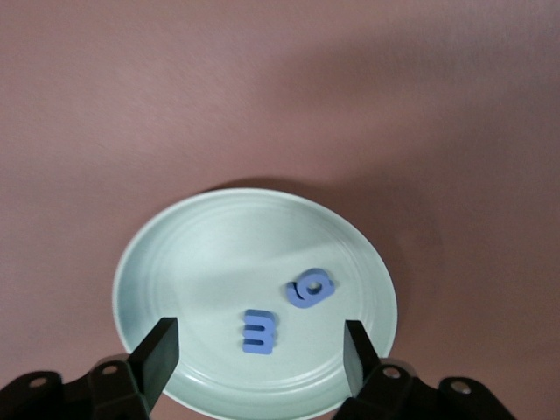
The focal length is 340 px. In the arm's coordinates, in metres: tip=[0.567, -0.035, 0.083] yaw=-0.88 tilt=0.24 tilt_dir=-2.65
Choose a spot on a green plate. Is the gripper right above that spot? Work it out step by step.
Green plate: at (192, 254)
Going straight down, the gripper lands at: (273, 260)
Error right in the picture ≈ -0.060 m
Error up in the picture ≈ 0.006 m
Picture right, in the arm's axes = (cos(yaw), sin(yaw)) = (cos(-0.88), sin(-0.88)) = (0.637, -0.771)
Picture up, in the arm's axes = (-sin(yaw), cos(yaw)) = (0.771, 0.637)
Move = error right · picture right + error up · picture up = -0.060 · (0.637, -0.771) + 0.006 · (0.771, 0.637) = (-0.034, 0.050) m
Goal = tip + move = (0.567, -0.035) + (-0.034, 0.050) = (0.533, 0.015) m
Length of the move = √((-0.034)² + 0.050²) = 0.060 m
Lined up (within 0.02 m)? 0.060 ≥ 0.02, so no
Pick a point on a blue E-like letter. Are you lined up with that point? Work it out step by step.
Blue E-like letter: at (259, 332)
Going straight down, the gripper lands at: (273, 260)
Error right in the picture ≈ -0.014 m
Error up in the picture ≈ -0.059 m
Picture right, in the arm's axes = (cos(yaw), sin(yaw)) = (cos(-0.88), sin(-0.88)) = (0.637, -0.771)
Picture up, in the arm's axes = (-sin(yaw), cos(yaw)) = (0.771, 0.637)
Move = error right · picture right + error up · picture up = -0.014 · (0.637, -0.771) + (-0.059) · (0.771, 0.637) = (-0.054, -0.027) m
Goal = tip + move = (0.567, -0.035) + (-0.054, -0.027) = (0.513, -0.062) m
Length of the move = √((-0.054)² + (-0.027)²) = 0.060 m
Lined up (within 0.02 m)? 0.060 ≥ 0.02, so no
